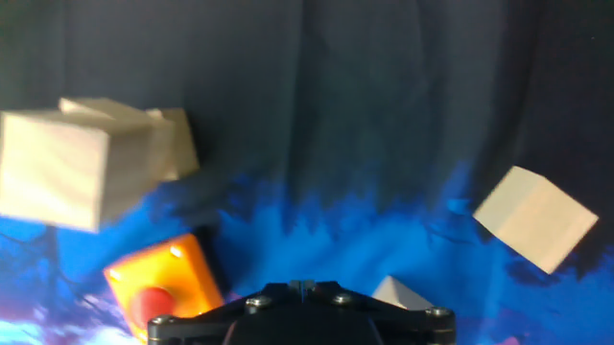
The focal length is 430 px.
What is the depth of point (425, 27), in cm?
38.7
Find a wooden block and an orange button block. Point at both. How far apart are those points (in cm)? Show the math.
Wooden block: pixel (540, 221), depth: about 35.3 cm
Orange button block: pixel (160, 281), depth: about 37.0 cm
Difference in the image plane: about 31.8 cm
Depth difference = 37.0 - 35.3 = 1.7 cm
Distance = sqrt(difference in the image plane^2 + depth difference^2) = sqrt(31.8^2 + 1.7^2) = 31.8 cm
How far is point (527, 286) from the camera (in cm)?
42.0
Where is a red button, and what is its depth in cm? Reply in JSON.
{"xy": [152, 303], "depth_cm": 34.9}
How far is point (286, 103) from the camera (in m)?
0.40
